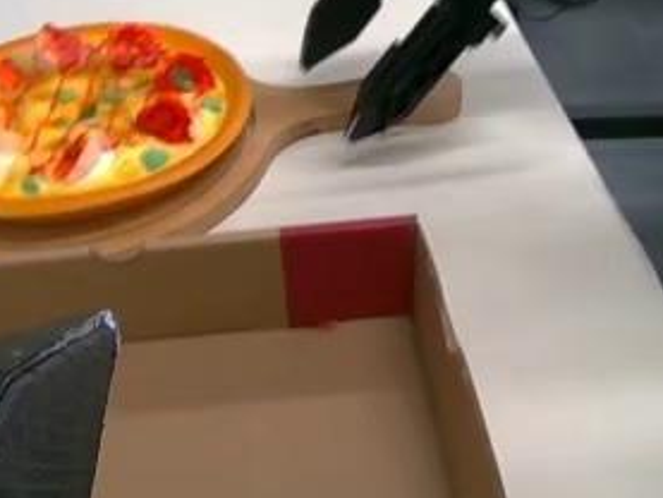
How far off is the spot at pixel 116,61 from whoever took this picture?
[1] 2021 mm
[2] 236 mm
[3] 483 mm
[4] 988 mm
[3]
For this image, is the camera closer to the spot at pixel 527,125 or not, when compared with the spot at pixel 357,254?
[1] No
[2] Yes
[1]
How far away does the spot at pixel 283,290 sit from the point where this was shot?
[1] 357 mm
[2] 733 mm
[1]
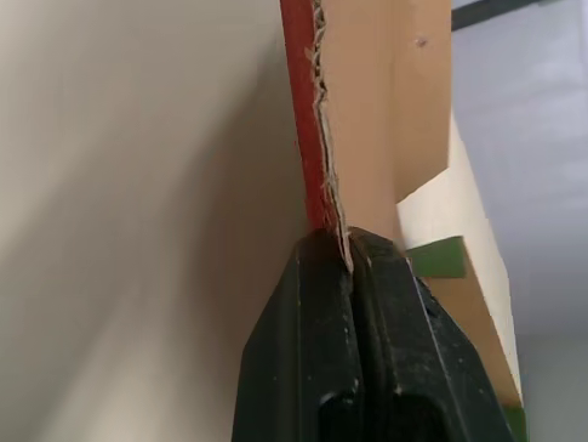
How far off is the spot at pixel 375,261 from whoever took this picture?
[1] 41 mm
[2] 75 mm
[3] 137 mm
[2]
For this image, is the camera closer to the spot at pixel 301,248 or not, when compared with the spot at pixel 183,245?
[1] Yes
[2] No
[1]
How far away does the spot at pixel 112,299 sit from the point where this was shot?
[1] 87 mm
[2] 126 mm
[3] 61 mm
[2]
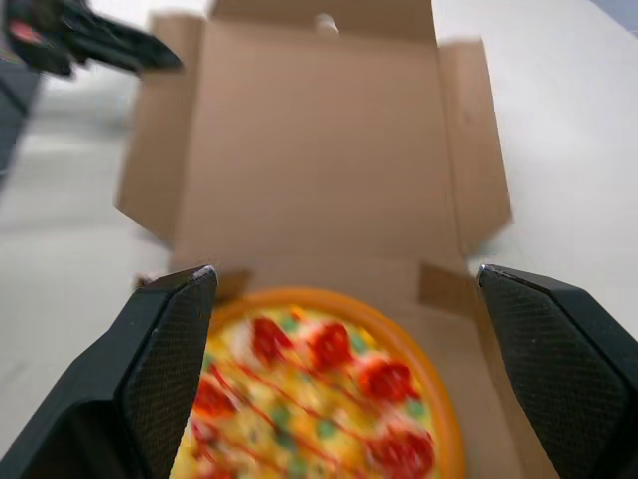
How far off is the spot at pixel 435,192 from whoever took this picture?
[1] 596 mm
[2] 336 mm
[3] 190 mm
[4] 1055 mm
[2]
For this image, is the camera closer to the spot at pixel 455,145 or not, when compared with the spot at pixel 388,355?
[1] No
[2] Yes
[1]
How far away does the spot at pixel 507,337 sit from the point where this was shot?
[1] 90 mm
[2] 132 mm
[1]
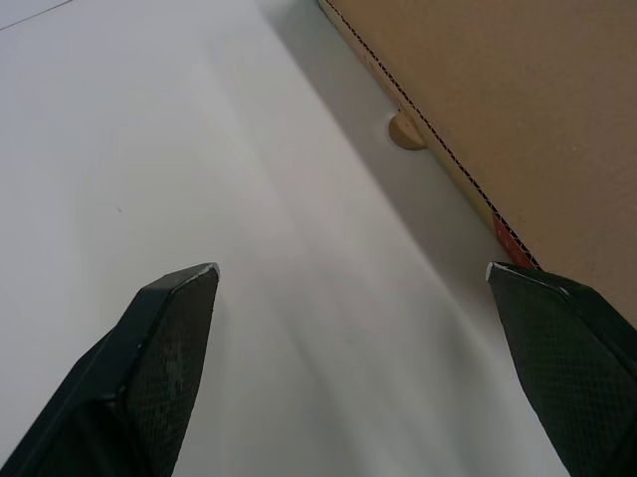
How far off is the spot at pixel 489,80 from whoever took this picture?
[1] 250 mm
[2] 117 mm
[2]
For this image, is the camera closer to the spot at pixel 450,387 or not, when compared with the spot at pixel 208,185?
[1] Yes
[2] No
[1]
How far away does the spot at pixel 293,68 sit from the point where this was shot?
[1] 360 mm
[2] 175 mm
[2]
